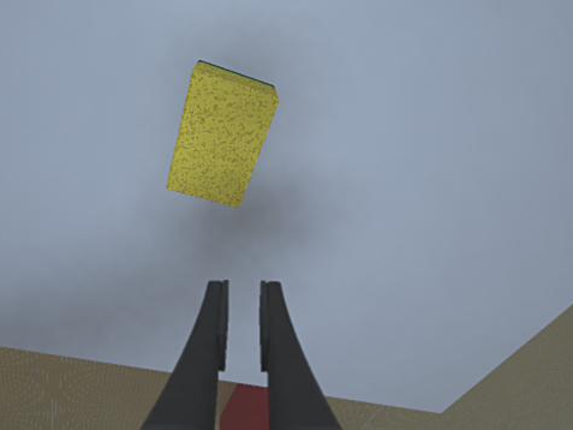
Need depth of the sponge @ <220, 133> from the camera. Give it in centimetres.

Estimated at 28.0cm.

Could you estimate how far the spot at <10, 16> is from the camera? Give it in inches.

Somewhere near 9.7in.

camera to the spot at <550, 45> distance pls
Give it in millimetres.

Somewhere near 315mm.

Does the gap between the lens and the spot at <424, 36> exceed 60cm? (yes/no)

No

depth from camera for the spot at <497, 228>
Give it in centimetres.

Roughly 42.7cm.

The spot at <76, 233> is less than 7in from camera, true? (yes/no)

No

